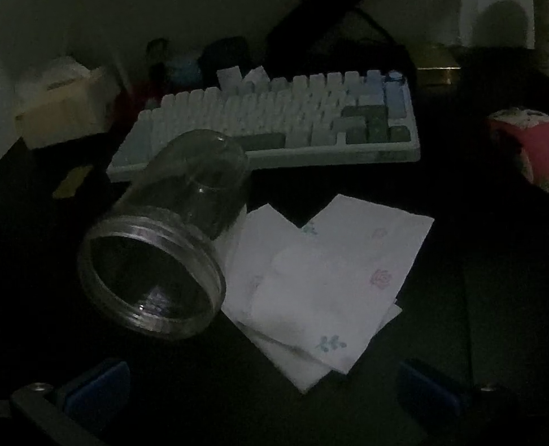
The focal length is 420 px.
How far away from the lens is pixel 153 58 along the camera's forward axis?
2.034 ft

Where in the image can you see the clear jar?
(166, 241)

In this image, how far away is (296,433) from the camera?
20.2cm

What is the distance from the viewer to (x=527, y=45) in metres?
0.52

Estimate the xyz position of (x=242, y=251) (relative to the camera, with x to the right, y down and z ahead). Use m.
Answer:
(-0.023, 0.020, 0.307)

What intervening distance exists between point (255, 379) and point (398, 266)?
11.9 cm

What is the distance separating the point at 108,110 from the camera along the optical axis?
537 mm

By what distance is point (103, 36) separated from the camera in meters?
0.61

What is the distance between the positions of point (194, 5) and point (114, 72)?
154 mm

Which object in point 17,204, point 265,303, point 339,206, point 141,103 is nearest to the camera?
point 265,303

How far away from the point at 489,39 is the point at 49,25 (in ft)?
2.31

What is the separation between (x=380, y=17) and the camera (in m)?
0.54

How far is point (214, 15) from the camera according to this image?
57.4 centimetres

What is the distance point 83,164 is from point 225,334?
0.33 m

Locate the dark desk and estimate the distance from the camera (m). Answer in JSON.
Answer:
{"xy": [547, 311], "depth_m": 0.221}

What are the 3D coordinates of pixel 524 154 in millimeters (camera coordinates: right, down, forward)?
(203, -59, 298)

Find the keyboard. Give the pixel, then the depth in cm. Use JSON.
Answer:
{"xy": [282, 125], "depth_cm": 39.6}

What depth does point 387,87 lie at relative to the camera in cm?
40.1

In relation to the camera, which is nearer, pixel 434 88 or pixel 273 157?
pixel 273 157

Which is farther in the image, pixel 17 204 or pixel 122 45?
pixel 122 45
